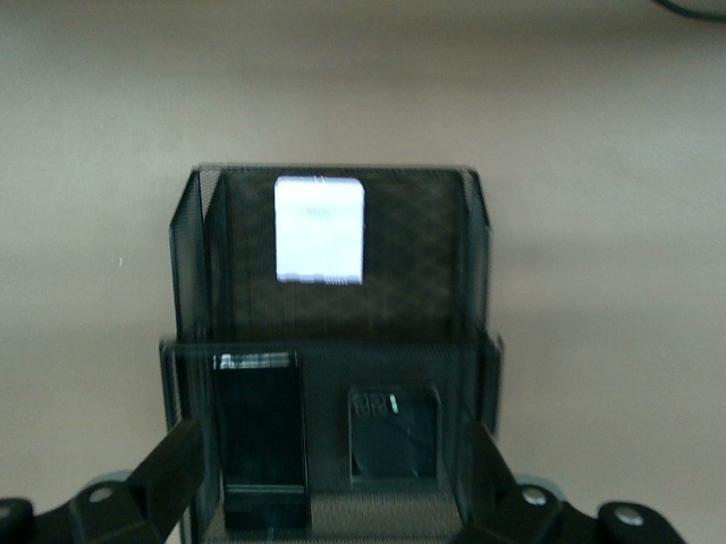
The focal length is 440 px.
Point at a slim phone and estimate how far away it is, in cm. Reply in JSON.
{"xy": [263, 436], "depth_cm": 34.5}
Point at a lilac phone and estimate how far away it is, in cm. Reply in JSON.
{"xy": [319, 229], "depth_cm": 38.1}
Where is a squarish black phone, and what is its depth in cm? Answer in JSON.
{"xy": [394, 433], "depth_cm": 34.7}
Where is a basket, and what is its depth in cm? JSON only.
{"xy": [335, 170], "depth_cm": 44.6}
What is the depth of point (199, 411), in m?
0.352
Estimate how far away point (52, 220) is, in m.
0.450
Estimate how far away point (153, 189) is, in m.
0.447
